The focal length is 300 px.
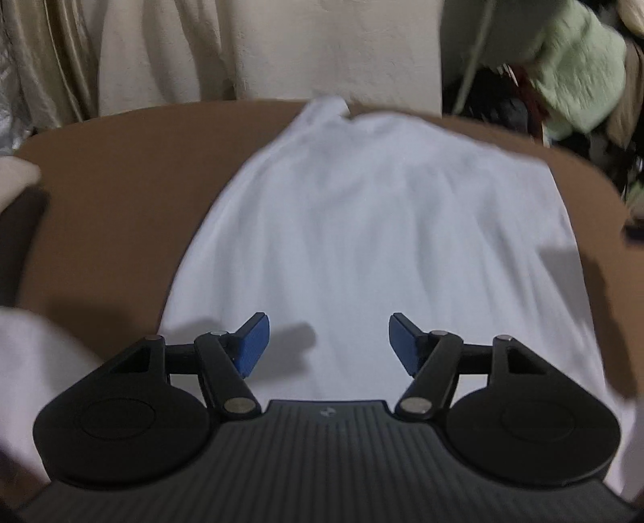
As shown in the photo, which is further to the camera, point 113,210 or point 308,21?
point 308,21

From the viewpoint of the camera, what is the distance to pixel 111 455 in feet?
0.13

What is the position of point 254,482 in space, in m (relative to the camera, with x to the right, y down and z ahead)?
(-0.013, 0.038, 0.042)

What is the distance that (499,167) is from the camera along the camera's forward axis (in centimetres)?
36.3

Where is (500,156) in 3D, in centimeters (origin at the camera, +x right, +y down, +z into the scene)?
(26.6, -16.8, 38.1)

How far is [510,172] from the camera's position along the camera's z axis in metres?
0.36

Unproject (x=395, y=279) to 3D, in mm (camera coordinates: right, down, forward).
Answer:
(59, 11, 250)

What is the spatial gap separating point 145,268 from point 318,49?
49.0 centimetres

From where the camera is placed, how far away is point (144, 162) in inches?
12.46

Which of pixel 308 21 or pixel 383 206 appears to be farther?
pixel 308 21

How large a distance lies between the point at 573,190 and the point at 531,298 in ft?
1.02

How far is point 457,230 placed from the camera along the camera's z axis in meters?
0.29

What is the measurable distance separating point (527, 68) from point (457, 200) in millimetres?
871

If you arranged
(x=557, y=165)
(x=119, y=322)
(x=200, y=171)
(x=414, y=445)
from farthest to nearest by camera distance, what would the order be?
(x=557, y=165) → (x=200, y=171) → (x=119, y=322) → (x=414, y=445)

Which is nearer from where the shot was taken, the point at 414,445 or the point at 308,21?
the point at 414,445

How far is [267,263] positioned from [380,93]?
50.4 cm

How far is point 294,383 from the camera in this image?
196mm

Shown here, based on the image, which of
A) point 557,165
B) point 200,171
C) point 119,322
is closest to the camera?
point 119,322

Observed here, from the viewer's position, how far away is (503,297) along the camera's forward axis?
0.835 ft

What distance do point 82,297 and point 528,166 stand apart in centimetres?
62.3

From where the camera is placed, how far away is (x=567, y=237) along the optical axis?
0.32 m

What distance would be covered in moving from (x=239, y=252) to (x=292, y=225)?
0.173 feet

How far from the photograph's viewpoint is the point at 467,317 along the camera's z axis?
0.24 meters
